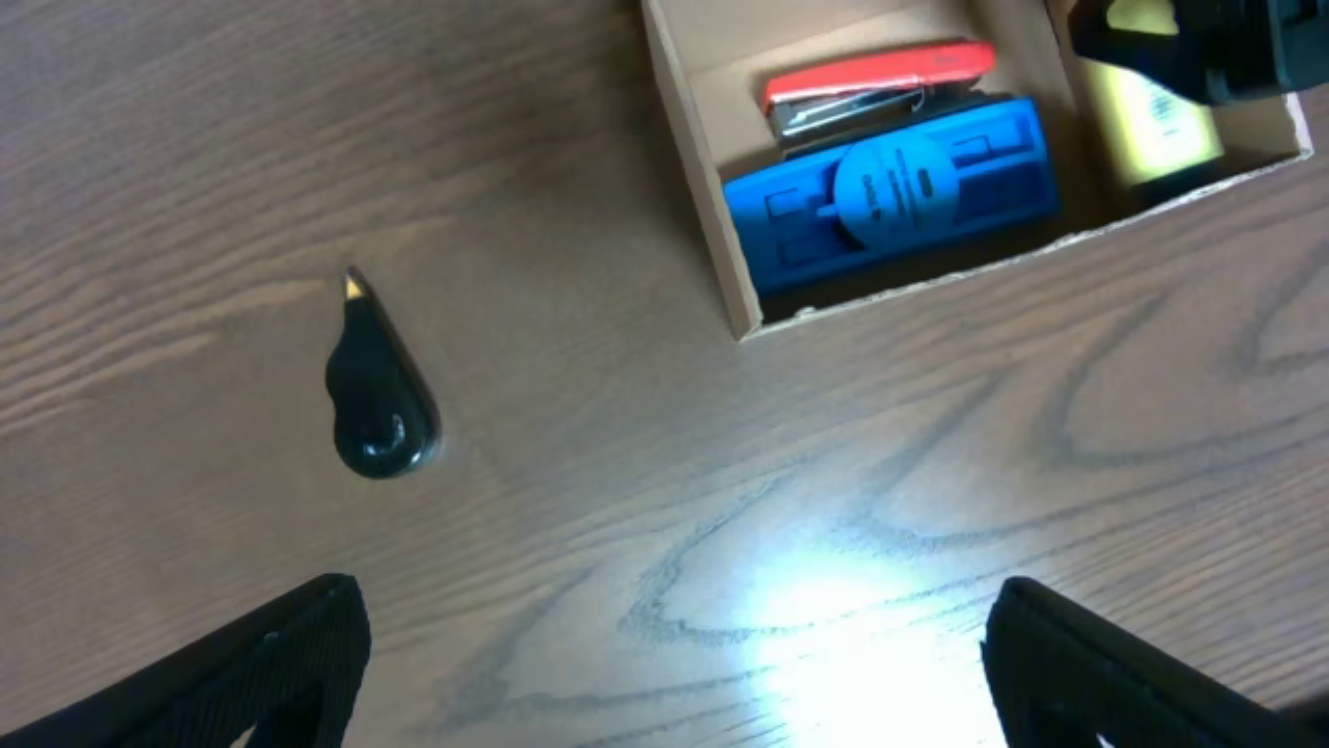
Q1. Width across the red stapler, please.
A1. 2.5 centimeters

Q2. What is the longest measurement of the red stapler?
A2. 10.2 centimeters

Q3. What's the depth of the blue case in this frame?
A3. 29.0 centimeters

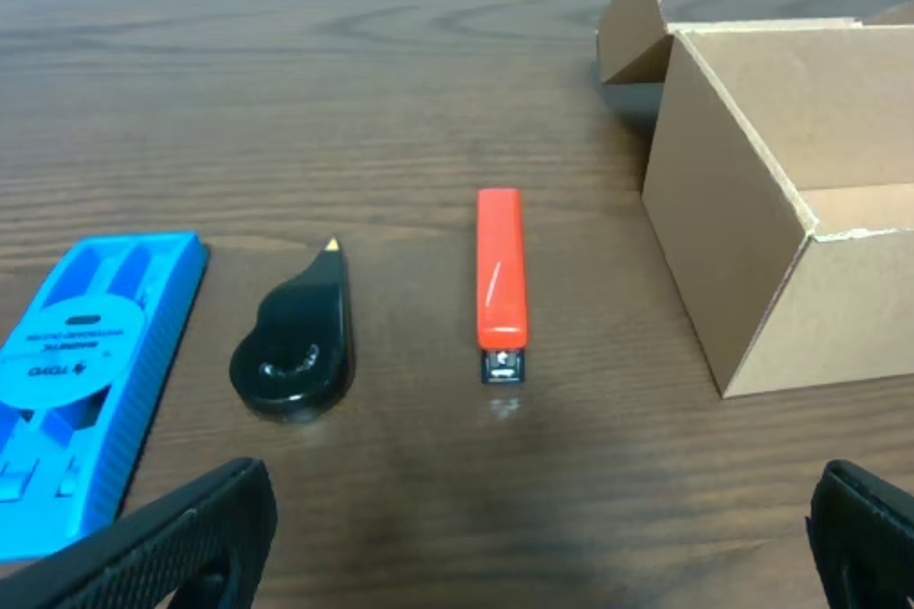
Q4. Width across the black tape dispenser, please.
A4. 5.6 centimeters

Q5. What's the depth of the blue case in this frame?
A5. 21.1 centimeters

